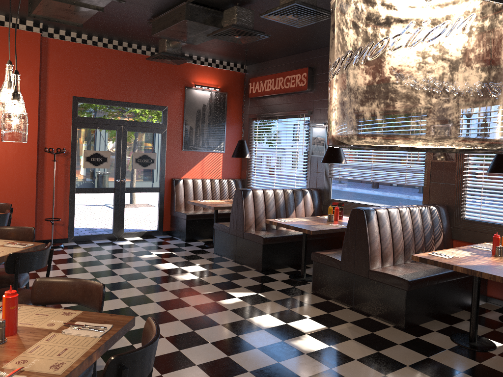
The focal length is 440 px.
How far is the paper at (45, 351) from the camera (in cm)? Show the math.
Opposite edges: (4, 367), (99, 338)
True size ≈ 44.8 cm
Apparent size = sqrt((99 - 4)^2 + (367 - 338)^2) = 99 px
Distance from the camera = focal length * true size / apparent size = 440 * 44.8 / 99 = 199.1 cm
